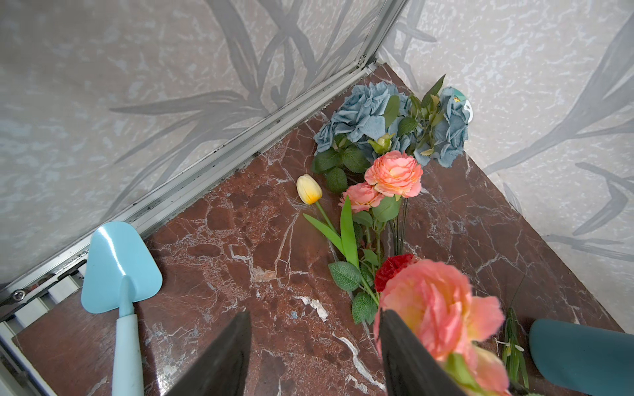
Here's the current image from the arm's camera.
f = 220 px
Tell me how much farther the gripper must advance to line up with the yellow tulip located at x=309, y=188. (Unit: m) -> About 0.242 m
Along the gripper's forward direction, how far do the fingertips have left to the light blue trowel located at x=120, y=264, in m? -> About 0.127 m
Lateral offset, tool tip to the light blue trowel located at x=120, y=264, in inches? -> Left: 8.6 in
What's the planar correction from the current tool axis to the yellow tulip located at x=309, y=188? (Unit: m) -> Left: 0.010 m / down: 0.053 m
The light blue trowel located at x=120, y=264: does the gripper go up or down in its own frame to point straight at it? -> Down
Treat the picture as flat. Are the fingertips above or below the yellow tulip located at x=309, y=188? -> Below
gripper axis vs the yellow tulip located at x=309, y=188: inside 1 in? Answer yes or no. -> No
